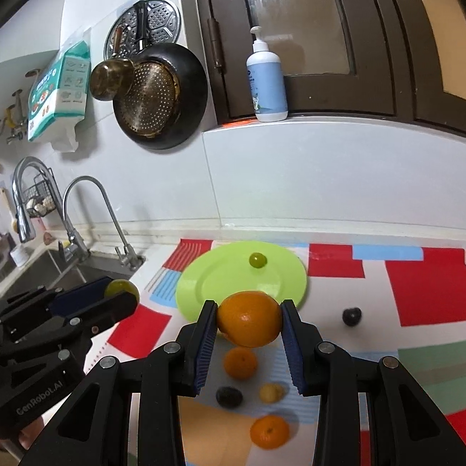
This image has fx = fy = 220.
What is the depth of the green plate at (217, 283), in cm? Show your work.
Real size ≈ 22.7 cm
Opposite edges: (176, 286), (305, 268)
Size in pixels = sqrt((305 - 176)^2 + (286 - 268)^2) = 130 px
Distance from the camera = focal length * real size / size in pixels = 220 * 22.7 / 130 = 38.4 cm
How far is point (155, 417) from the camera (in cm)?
4.3
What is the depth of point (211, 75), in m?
0.346
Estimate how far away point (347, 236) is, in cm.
39.6
